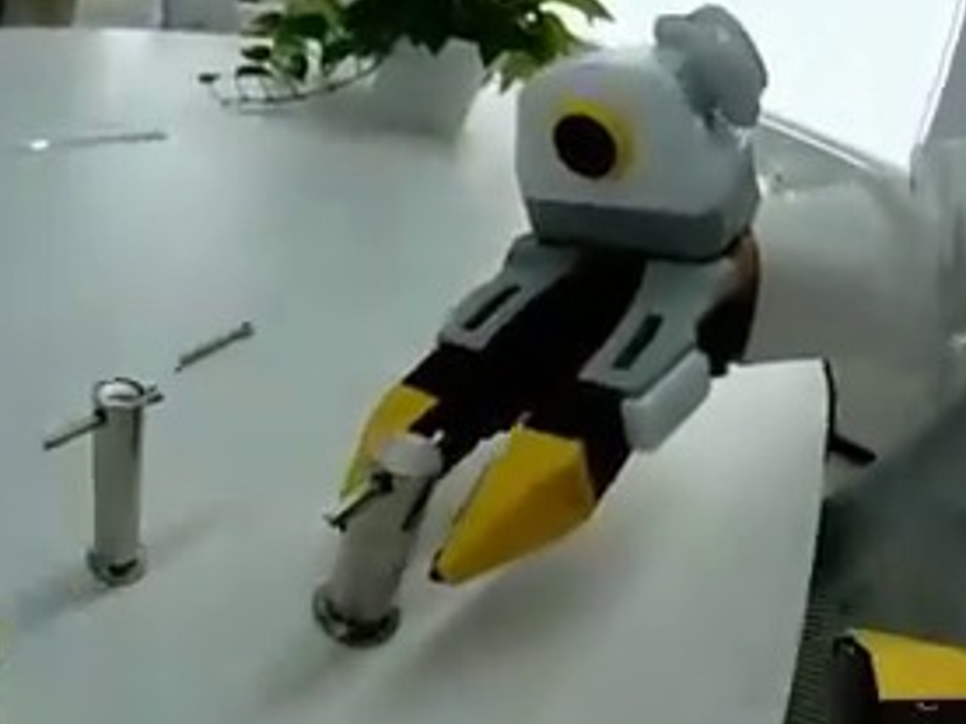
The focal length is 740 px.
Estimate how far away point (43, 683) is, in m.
0.160
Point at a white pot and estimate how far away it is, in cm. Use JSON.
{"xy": [425, 92], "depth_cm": 90.0}
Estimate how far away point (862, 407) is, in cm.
213.9
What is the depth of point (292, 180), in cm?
59.1
